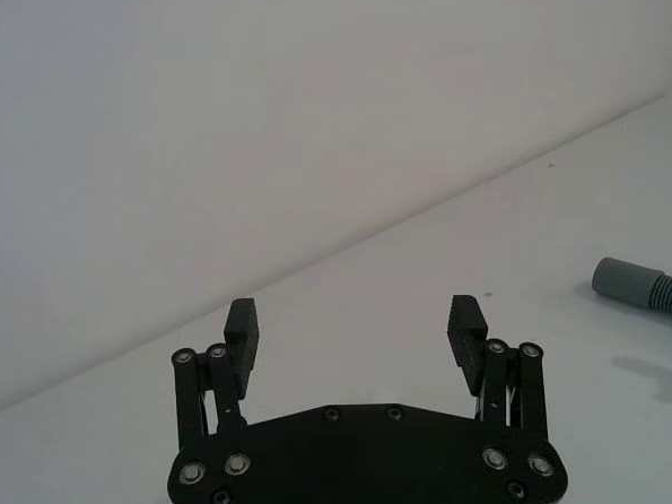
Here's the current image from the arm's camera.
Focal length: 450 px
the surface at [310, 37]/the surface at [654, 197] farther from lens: the surface at [654, 197]
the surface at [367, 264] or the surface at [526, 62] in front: the surface at [367, 264]
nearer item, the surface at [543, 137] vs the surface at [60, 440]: the surface at [60, 440]
